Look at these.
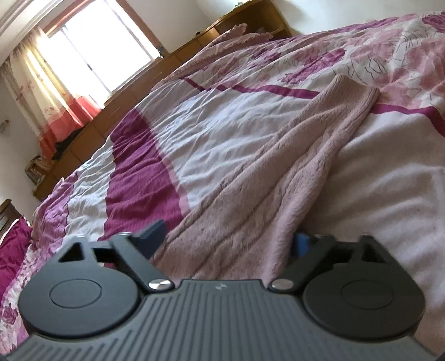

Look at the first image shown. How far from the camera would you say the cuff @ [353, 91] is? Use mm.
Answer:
174 mm
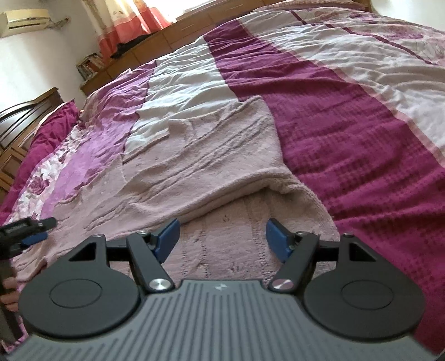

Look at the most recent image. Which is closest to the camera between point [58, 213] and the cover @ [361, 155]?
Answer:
The cover @ [361, 155]
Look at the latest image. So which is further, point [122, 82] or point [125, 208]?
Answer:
Point [122, 82]
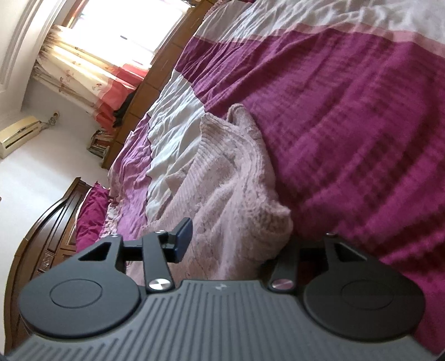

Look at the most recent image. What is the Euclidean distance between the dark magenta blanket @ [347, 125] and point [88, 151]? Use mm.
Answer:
3027 mm
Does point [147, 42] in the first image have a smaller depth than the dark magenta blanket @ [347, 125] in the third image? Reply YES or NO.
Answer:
NO
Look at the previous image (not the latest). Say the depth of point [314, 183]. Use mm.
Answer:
185 mm
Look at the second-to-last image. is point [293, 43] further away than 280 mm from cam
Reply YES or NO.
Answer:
YES
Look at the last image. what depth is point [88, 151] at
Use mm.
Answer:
2438 mm
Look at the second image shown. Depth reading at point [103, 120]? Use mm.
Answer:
821 mm
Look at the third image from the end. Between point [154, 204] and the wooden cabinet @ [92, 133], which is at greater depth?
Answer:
The wooden cabinet @ [92, 133]
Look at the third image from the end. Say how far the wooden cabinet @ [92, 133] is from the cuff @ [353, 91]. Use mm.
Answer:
2334 mm
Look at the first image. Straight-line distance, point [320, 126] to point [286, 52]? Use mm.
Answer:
349 mm
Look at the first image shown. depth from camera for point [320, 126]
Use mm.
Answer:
176 mm
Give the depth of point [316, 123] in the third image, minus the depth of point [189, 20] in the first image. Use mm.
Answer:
-2103 mm
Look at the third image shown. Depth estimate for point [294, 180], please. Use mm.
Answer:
148 mm
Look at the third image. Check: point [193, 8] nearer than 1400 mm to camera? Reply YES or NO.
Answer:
NO
